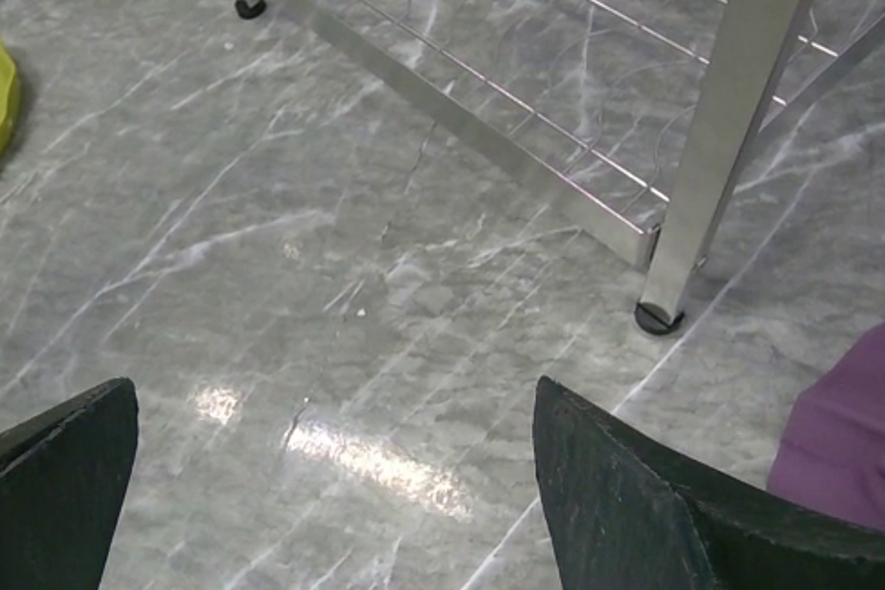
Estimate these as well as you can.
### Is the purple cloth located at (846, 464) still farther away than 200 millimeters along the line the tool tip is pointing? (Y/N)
N

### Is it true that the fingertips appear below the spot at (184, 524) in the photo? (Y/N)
N

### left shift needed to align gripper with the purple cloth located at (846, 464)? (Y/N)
N

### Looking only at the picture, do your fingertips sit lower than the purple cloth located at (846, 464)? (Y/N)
N

